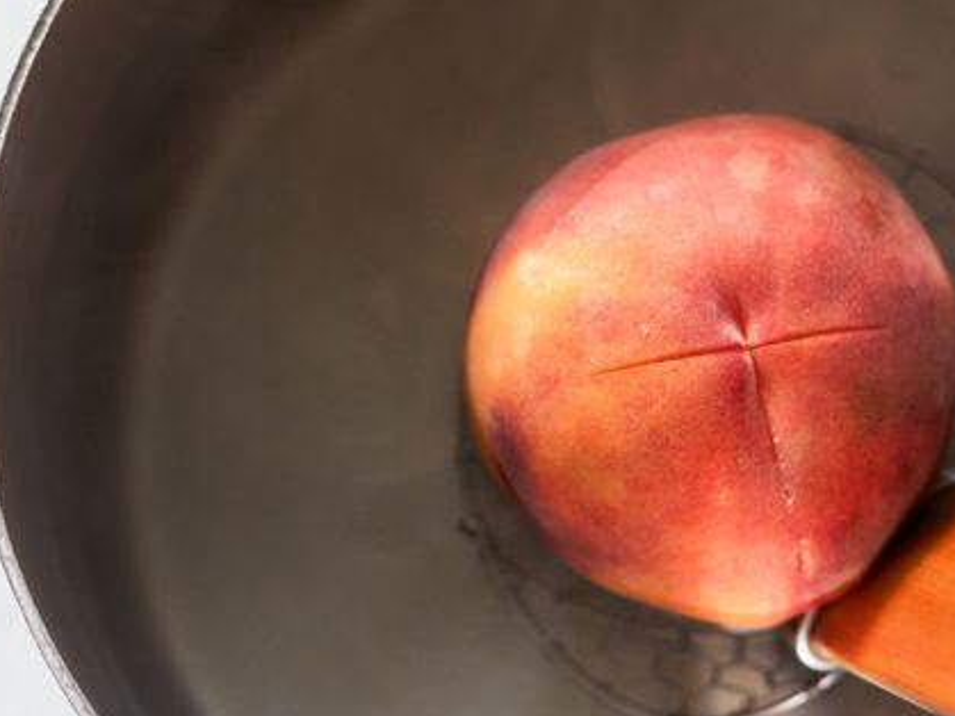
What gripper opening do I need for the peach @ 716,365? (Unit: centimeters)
7.2 centimeters

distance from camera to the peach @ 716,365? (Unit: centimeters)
37.8 centimeters

